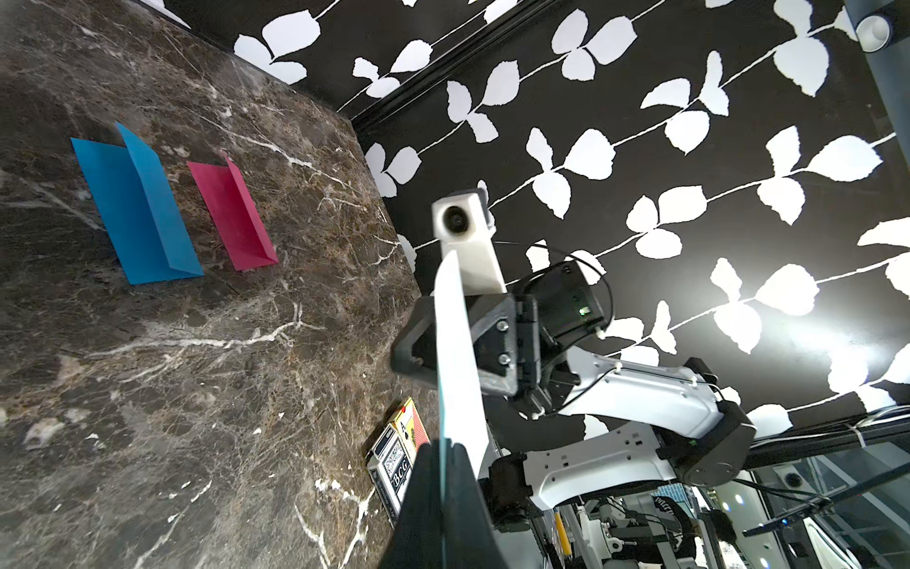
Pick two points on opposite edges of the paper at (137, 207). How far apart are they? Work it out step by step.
Real size ≈ 11.9 cm
Opposite edges: (112, 145), (167, 279)
Apparent size = √((167 − 112)² + (279 − 145)²) = 145 px
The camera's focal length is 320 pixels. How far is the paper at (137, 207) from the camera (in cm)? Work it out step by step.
Distance from the camera = focal length × real size / apparent size = 320 × 11.9 / 145 = 26.3 cm
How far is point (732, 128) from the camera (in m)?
0.636
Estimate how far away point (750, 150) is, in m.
0.632
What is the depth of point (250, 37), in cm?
48.9
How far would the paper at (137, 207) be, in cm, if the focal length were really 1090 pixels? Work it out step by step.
Distance from the camera = focal length × real size / apparent size = 1090 × 11.9 / 145 = 89.5 cm
